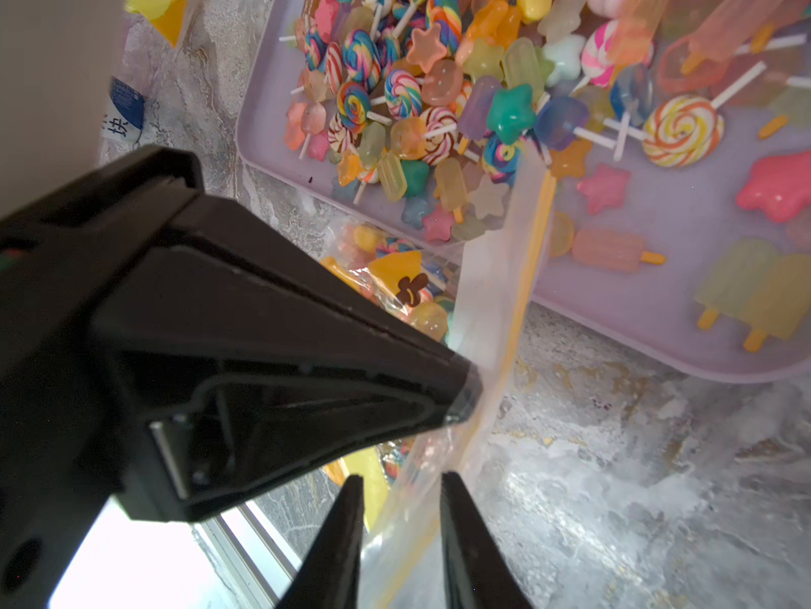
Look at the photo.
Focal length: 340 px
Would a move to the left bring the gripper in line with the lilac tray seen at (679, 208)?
no

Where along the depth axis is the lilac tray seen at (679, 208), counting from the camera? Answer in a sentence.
The depth of the lilac tray seen at (679, 208) is 14.4 cm.

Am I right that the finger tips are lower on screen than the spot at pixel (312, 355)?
Yes.

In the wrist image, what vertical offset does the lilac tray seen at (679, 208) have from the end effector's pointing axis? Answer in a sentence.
Viewed through the wrist-mounted camera, the lilac tray seen at (679, 208) is displaced vertically from the gripper's boresight by 5.5 cm up.

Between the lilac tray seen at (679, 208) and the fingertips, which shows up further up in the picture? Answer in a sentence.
In the picture, the lilac tray seen at (679, 208) appears further up.

